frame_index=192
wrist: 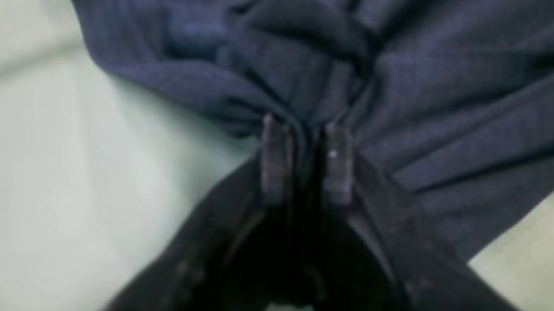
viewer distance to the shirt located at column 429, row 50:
5.6 inches
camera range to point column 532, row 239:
6.1 inches
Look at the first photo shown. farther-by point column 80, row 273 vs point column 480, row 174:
0.9 inches
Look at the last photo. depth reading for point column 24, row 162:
6.7 inches
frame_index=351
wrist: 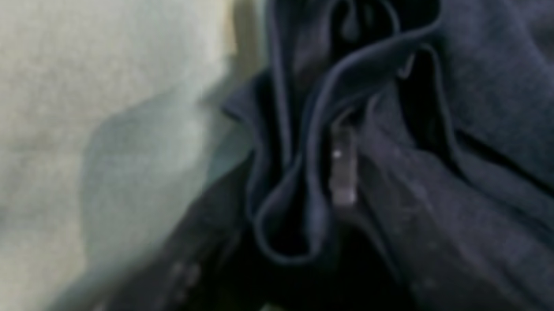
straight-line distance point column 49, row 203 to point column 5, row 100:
1.0 inches
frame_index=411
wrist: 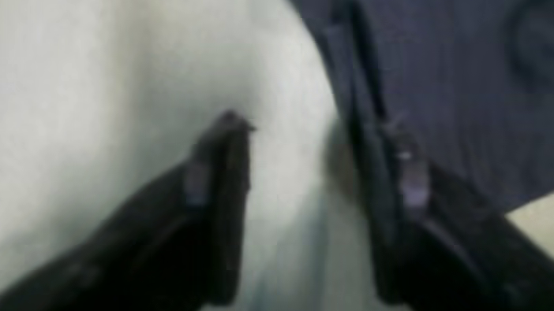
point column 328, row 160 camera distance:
5.5 inches
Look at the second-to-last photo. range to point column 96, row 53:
4.2 inches
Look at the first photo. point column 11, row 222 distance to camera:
6.5 inches
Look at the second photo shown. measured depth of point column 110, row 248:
4.1 inches
